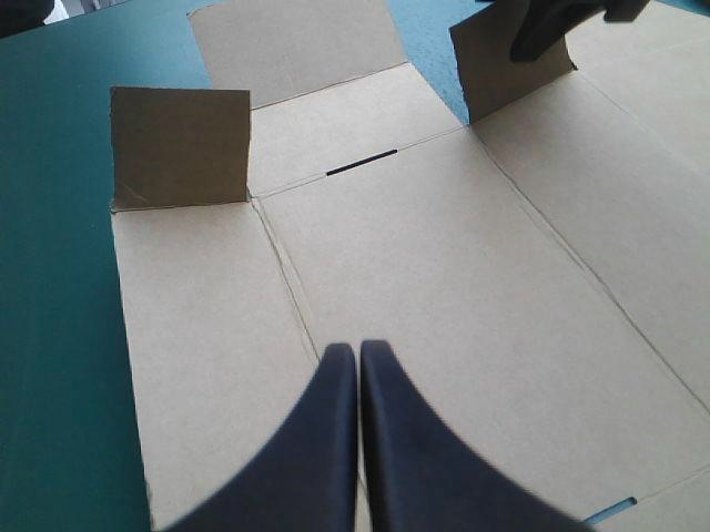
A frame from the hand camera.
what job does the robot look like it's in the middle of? it seems to be folding up a flattened cardboard box.
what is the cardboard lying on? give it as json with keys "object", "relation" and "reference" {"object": "cardboard", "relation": "on", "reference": "teal surface"}
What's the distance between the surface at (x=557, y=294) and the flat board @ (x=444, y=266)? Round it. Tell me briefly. Straight line: 7 cm.
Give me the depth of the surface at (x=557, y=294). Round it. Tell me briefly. 34 cm from the camera.
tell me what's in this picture an opened-out sheet of cardboard with creases and flaps lies on a teal surface, with dark gripper fingers at the bottom and another dark gripper-like part at the top right.
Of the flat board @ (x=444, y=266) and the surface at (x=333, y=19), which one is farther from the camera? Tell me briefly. The surface at (x=333, y=19) is further.
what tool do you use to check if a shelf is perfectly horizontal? a spirit level
